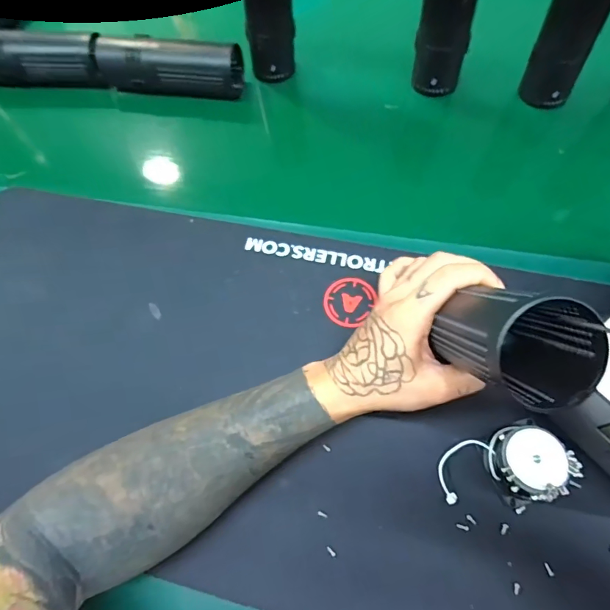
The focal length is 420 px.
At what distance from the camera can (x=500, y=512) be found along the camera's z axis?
0.301 m

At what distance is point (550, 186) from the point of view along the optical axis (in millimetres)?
526

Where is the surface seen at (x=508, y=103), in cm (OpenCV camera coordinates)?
(24.7, -24.5, 51.0)

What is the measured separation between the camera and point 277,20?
0.490 meters

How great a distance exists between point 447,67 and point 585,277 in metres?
0.279

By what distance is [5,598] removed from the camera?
20.4 cm

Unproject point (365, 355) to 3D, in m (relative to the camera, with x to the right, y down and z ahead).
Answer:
(0.042, 0.035, 0.288)

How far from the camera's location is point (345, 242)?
406 millimetres

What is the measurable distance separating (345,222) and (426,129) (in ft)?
0.513

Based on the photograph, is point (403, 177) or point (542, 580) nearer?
point (542, 580)

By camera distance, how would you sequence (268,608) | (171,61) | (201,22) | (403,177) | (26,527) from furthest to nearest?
(201,22), (403,177), (171,61), (268,608), (26,527)

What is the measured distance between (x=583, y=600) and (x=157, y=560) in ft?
0.926

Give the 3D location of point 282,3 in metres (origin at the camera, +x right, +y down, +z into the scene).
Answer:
(-0.026, -0.347, 0.483)

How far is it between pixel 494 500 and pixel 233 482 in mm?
188

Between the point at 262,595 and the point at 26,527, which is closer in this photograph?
the point at 26,527

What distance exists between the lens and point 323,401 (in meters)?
0.290

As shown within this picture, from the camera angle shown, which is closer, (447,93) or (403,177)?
(447,93)

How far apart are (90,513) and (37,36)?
1.955 ft

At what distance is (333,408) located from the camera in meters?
0.292

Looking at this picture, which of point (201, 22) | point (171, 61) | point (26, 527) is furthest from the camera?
point (201, 22)

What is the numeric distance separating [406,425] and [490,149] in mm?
392

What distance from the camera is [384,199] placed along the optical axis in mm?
577

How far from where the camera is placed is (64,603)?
0.740 feet
